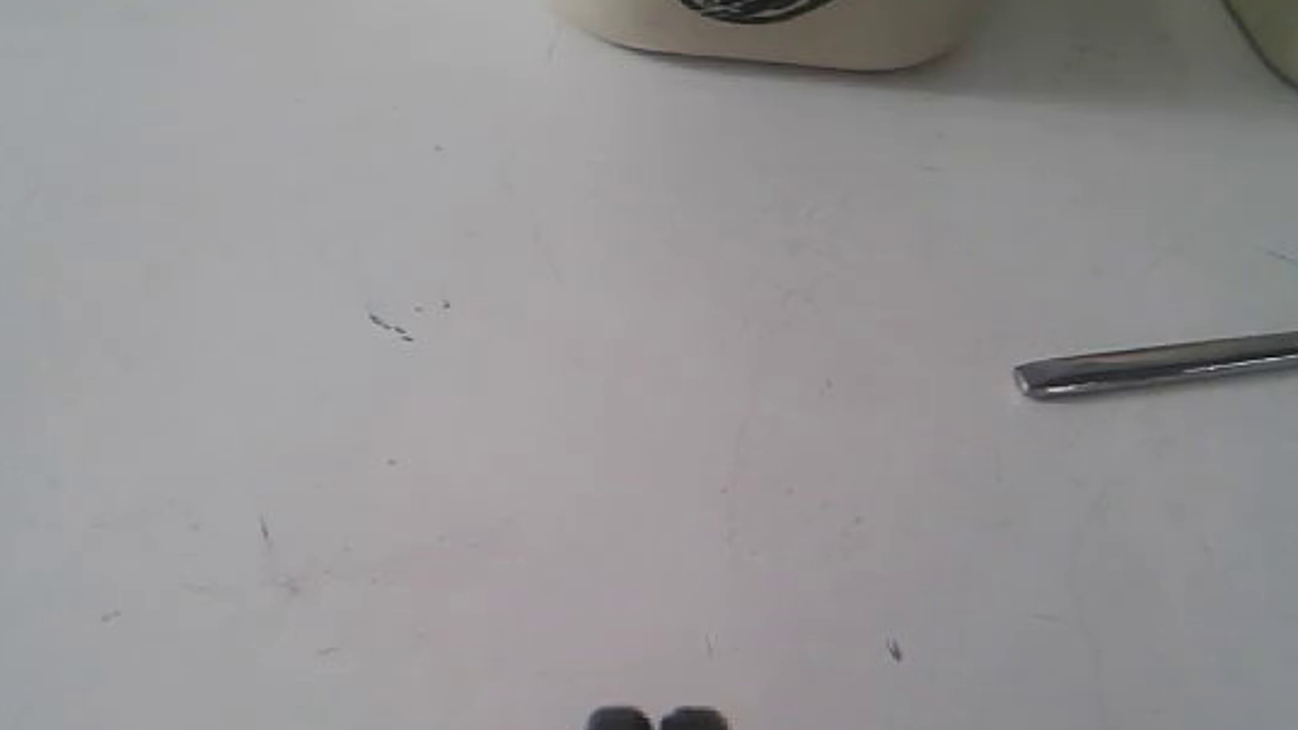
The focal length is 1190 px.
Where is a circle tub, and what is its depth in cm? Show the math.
Pixel: (765, 3)
Opposite edges: (557, 10), (972, 10)
Size in pixels = 972 − 557 = 415 px
True size ≈ 13.9 cm
Distance = focal length × true size / size in pixels = 1190 × 13.9 / 415 = 39.9 cm
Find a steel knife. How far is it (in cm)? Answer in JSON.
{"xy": [1212, 356], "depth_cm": 32.9}
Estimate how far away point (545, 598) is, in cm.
25.3
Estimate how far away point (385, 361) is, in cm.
29.7
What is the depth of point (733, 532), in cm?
27.0
